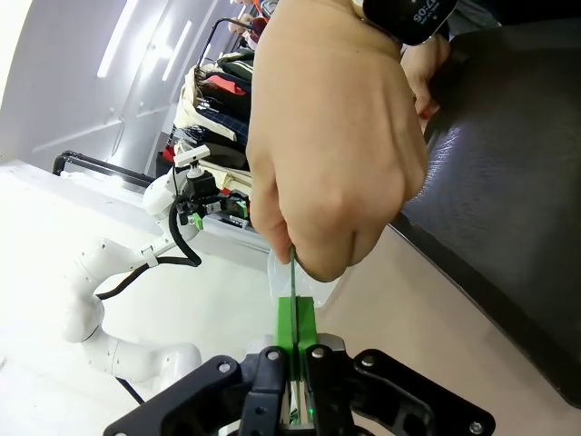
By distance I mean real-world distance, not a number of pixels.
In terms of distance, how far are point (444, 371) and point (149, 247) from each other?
736 mm

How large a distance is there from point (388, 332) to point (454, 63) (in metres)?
0.385

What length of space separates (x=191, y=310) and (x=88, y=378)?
1.282 meters

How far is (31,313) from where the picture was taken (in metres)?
1.830

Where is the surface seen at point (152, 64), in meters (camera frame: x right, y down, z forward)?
(-1.840, -2.153, 3.746)

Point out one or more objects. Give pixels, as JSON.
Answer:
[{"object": "PCB", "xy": [292, 273]}]

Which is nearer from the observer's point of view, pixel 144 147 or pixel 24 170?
pixel 24 170

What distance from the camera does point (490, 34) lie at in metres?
0.300

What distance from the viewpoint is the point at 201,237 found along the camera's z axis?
6.373 feet

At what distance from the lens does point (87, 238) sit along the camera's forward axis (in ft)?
5.491

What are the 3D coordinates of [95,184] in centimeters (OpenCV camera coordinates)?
(-127.9, -27.3, 188.0)

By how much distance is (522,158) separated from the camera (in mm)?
239

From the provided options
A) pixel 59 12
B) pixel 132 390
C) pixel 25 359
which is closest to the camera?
pixel 132 390

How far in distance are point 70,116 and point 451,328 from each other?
3.066 m

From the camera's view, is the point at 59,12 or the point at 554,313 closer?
the point at 554,313

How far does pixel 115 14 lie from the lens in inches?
84.96

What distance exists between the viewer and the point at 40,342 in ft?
6.355

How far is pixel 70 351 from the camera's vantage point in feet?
6.522
